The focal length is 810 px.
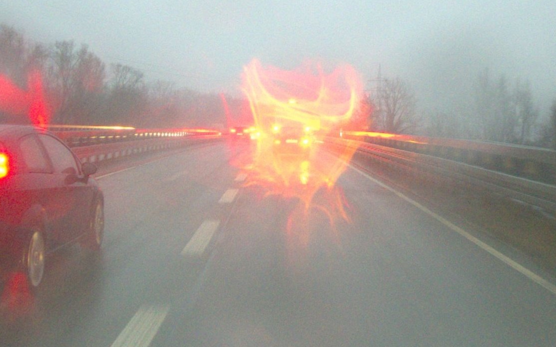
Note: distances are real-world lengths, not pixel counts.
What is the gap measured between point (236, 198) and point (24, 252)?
9996 mm

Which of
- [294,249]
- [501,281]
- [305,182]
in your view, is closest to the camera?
[501,281]

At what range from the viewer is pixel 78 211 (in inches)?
334

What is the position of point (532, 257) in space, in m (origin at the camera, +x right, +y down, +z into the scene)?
(3.02, 0.96, 9.59)

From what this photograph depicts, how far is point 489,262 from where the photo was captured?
9.53 metres

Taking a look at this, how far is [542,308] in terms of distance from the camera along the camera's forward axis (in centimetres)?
707

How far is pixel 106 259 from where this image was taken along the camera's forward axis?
9089 millimetres

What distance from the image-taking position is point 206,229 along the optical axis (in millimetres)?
11438

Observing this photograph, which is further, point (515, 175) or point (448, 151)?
point (448, 151)

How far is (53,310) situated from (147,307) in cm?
74

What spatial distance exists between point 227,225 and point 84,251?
3.46 meters

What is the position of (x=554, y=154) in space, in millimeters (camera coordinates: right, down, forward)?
(3781, -256, 10947)

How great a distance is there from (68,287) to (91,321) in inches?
49.1

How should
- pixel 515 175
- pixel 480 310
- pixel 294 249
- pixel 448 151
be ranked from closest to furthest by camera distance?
pixel 480 310, pixel 294 249, pixel 515 175, pixel 448 151

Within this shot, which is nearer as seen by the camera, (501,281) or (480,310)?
(480,310)

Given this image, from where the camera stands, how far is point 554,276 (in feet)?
27.8

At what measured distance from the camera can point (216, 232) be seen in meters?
11.3

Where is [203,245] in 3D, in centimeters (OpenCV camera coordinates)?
(-92, 85, 1010)

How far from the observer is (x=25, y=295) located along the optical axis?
22.2ft

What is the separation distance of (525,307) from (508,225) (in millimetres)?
5021

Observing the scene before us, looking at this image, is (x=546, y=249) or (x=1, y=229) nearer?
(x=1, y=229)

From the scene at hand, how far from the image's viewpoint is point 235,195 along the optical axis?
16.9 m

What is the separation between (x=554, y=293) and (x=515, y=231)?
3591mm
